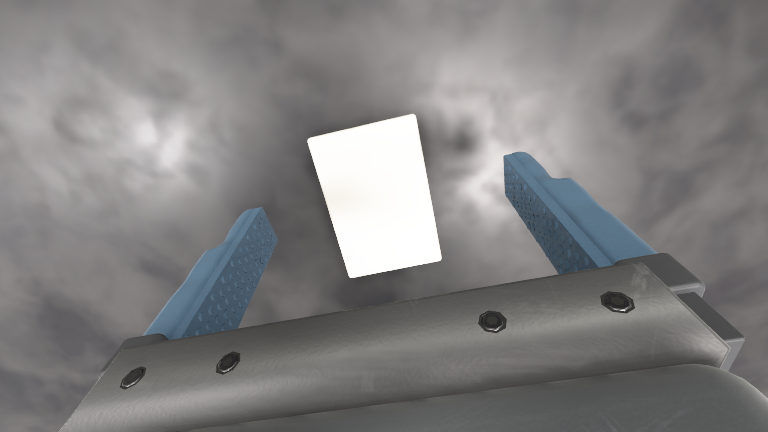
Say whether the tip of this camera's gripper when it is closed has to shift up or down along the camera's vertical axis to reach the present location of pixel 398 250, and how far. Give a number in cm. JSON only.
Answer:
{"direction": "down", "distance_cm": 2.8}

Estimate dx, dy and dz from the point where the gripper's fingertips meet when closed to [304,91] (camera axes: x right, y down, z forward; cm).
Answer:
(-4.1, -5.8, 1.9)

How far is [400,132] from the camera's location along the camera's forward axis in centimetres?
17.4

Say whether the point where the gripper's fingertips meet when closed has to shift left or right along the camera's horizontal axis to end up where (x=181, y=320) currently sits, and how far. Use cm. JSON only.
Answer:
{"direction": "left", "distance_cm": 5.9}

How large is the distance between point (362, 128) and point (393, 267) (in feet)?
0.283

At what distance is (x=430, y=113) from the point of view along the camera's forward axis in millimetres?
175

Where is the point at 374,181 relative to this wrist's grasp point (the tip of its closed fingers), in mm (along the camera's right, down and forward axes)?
(-5, -12, 31)

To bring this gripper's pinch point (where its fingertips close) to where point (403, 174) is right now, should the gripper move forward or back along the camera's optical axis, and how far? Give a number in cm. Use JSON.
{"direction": "forward", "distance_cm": 3.0}

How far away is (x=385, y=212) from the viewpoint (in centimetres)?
19.1

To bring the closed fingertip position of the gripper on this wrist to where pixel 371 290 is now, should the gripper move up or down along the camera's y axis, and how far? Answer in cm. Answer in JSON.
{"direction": "down", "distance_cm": 5.7}

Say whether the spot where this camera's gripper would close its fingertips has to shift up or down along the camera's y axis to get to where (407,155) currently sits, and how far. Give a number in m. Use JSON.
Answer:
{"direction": "up", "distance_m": 0.026}

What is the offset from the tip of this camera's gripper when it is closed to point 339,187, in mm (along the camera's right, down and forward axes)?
(-24, -9, 33)

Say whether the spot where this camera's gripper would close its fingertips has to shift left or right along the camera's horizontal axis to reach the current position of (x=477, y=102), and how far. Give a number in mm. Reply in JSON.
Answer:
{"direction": "right", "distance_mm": 50}

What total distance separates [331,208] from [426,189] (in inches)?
2.20

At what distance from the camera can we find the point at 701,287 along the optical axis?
67 millimetres

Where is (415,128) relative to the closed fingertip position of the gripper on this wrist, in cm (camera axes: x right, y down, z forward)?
(1.7, -3.9, 2.1)

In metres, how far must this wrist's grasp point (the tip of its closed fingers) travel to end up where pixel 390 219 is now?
0.041

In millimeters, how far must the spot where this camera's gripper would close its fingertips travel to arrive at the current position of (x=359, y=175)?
36

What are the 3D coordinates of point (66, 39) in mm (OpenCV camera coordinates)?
(-158, -88, 162)

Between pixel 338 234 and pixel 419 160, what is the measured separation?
0.065 m
